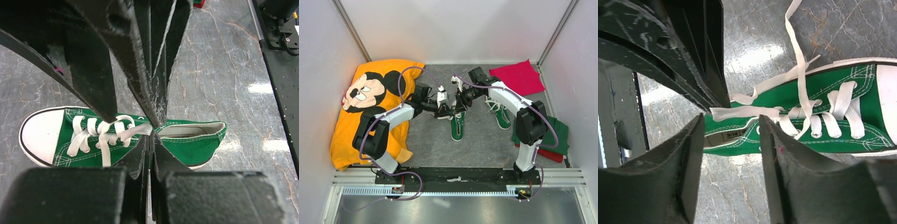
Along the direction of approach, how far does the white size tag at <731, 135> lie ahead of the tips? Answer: The white size tag at <731, 135> is 0.041 meters ahead.
